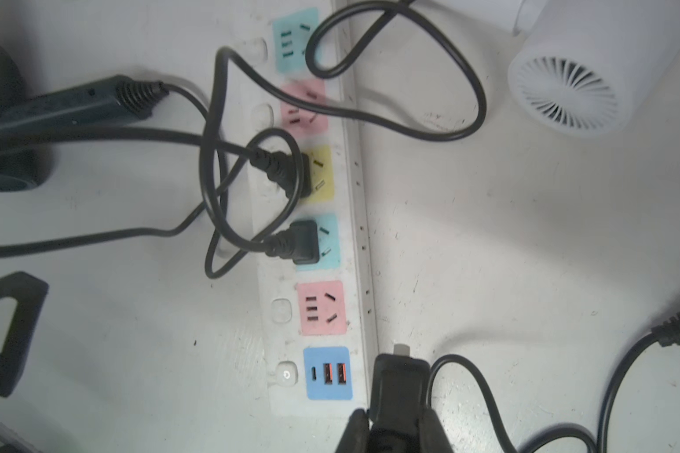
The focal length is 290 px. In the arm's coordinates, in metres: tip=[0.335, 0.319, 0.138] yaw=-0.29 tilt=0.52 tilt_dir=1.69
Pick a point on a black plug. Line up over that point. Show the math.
Black plug: at (400, 379)
Spot straight below the gripper: (385, 421)
Gap right in the image ≈ 0.005 m
Gap up in the image ≈ 0.013 m
Image right, in the arm's axes = (cos(yaw), sin(yaw)) = (cos(-0.29), sin(-0.29)) = (0.958, -0.286)
Image up, in the arm's axes = (-sin(yaw), cos(yaw)) = (0.286, 0.958)
Move = gap right × image right + gap up × image up = 0.005 × (0.958, -0.286) + 0.013 × (0.286, 0.958) = (0.009, 0.011) m
Target = tip + move = (0.335, 0.319) + (0.009, 0.011) = (0.344, 0.330) m
Length of the move = √(0.009² + 0.011²) = 0.014 m
Lined up before moving (within 0.02 m)? 0.014 < 0.02, so yes
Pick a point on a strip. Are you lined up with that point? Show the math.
Strip: at (285, 275)
Spot straight below the gripper: (385, 421)
Gap right in the image ≈ -0.089 m
Gap up in the image ≈ 0.035 m
Image right, in the arm's axes = (cos(yaw), sin(yaw)) = (cos(-0.29), sin(-0.29)) = (0.958, -0.286)
Image up, in the arm's axes = (-sin(yaw), cos(yaw)) = (0.286, 0.958)
Move = gap right × image right + gap up × image up = -0.089 × (0.958, -0.286) + 0.035 × (0.286, 0.958) = (-0.075, 0.059) m
Target = tip + move = (0.335, 0.319) + (-0.075, 0.059) = (0.260, 0.378) m
Length of the move = √((-0.075)² + 0.059²) = 0.095 m
Lined up (within 0.02 m)? 0.095 ≥ 0.02, so no
